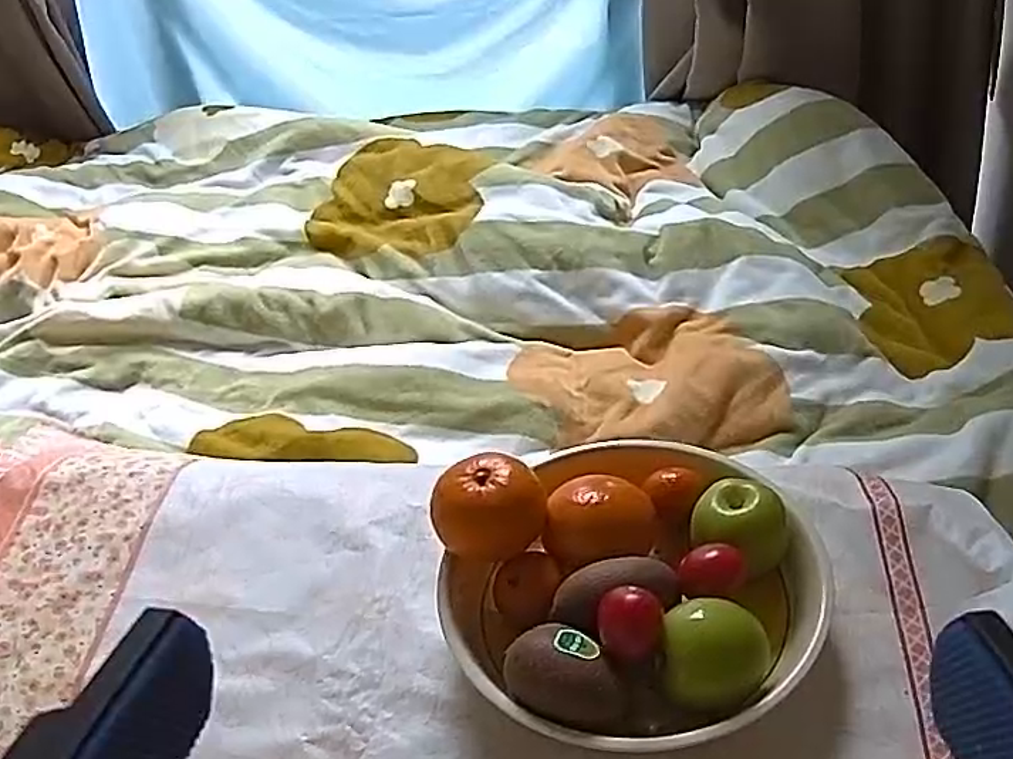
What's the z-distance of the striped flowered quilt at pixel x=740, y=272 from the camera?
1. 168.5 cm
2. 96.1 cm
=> 2
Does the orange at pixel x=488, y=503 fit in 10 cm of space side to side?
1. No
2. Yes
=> 2
